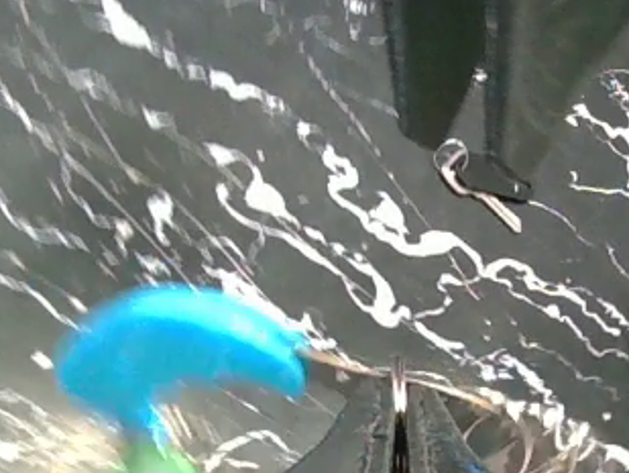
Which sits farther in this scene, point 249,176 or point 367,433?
point 249,176

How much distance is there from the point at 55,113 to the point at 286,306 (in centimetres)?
13.3

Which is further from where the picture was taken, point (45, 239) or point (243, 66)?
point (243, 66)

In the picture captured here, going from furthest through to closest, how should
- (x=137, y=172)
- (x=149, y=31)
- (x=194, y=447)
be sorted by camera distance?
(x=149, y=31) → (x=137, y=172) → (x=194, y=447)

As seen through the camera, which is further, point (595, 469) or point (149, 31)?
point (149, 31)

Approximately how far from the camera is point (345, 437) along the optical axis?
108mm

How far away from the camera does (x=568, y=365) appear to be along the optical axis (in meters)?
0.389

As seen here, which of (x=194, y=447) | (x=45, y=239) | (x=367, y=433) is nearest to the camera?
(x=367, y=433)

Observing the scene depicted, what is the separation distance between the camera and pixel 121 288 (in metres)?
0.349

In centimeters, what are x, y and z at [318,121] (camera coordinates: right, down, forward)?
(0.3, -5.7, 41.0)

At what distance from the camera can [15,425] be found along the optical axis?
12.40 inches

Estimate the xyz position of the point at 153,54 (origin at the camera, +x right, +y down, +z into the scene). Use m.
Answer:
(-0.075, -0.086, 0.401)

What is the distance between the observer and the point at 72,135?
0.372m

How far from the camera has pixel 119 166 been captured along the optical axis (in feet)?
1.220

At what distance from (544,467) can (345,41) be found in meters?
0.243

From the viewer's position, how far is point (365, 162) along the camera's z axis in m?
0.407

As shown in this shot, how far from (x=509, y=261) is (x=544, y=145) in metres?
0.235

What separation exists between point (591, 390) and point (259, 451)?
17.2cm

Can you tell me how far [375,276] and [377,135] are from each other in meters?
0.079

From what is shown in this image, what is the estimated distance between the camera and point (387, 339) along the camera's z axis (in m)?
0.370

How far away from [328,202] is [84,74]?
126 mm

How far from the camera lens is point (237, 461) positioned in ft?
1.081

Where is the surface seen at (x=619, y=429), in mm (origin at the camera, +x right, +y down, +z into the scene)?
(154, 97, 382)
